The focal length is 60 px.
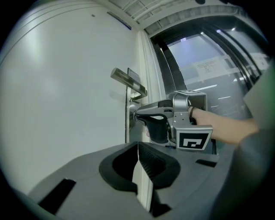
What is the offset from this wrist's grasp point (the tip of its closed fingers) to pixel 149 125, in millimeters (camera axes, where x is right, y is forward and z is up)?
(23, 66, 10)

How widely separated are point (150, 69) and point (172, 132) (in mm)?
363

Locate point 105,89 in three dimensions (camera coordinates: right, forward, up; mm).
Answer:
(-89, 164, 58)

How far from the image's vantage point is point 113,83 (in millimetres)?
187

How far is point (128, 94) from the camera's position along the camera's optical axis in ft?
0.724

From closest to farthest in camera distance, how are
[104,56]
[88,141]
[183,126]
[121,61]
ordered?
[183,126] < [88,141] < [104,56] < [121,61]

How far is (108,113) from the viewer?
0.162 meters

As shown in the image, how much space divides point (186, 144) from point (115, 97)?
0.671 ft

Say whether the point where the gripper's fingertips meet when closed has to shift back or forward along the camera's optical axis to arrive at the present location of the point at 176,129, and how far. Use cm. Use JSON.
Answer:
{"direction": "back", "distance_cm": 2.2}

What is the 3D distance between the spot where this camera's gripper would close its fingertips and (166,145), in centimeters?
6.6

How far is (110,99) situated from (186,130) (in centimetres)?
18.4

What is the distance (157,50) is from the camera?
2.341 ft

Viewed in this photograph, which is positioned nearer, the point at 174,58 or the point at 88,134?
the point at 88,134

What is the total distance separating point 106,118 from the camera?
155 mm

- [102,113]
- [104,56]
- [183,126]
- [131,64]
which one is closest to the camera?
[183,126]

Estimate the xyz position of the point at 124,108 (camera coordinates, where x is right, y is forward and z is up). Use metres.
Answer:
(-0.042, 0.207, 0.004)

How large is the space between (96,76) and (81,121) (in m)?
0.120

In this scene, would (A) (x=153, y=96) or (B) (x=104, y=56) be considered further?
(A) (x=153, y=96)

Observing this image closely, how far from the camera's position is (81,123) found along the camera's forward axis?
0.109m

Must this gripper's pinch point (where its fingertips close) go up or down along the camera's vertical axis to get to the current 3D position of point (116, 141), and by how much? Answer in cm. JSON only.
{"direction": "down", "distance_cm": 3.5}

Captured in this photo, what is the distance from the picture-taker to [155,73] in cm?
35.5

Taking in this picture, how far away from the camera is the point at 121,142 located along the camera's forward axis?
176 mm

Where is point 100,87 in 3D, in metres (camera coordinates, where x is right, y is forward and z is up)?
(-0.098, 0.153, 0.059)

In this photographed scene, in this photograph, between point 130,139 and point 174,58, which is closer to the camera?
point 130,139

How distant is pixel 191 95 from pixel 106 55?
0.284 meters

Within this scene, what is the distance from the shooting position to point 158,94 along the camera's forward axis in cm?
32.1

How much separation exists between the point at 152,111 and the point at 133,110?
0.076m
